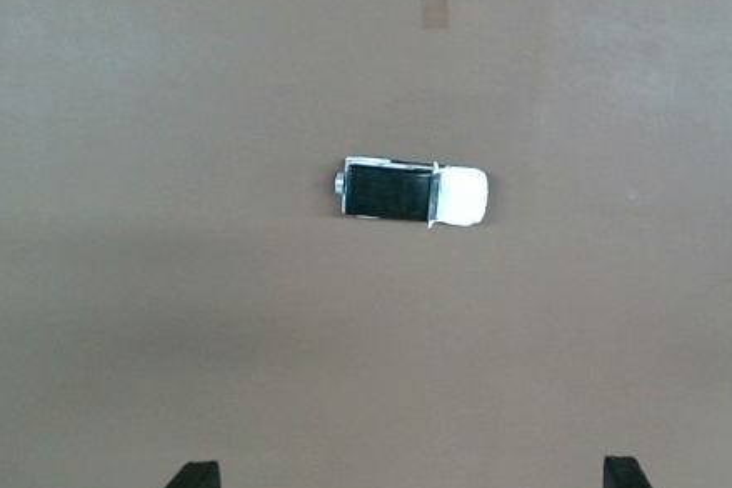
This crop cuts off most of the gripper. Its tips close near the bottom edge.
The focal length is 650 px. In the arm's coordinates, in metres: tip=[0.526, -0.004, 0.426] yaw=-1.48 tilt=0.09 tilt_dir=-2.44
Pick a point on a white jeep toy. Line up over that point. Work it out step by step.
White jeep toy: at (412, 194)
Where the gripper would land: (421, 219)
Offset right in the picture ≈ -0.006 m
Offset up in the picture ≈ 0.029 m
Picture right, in the arm's axes = (cos(yaw), sin(yaw)) = (cos(-1.48), sin(-1.48)) = (0.091, -0.996)
Picture up, in the arm's axes = (-sin(yaw), cos(yaw)) = (0.996, 0.091)
Move = offset right × picture right + offset up × picture up = -0.006 × (0.091, -0.996) + 0.029 × (0.996, 0.091) = (0.028, 0.009) m
Target = tip + move = (0.526, -0.004) + (0.028, 0.009) = (0.554, 0.005) m
Distance to move = √(0.028² + 0.009²) = 0.029 m
Already lined up (within 0.02 m)? 0.029 ≥ 0.02, so no
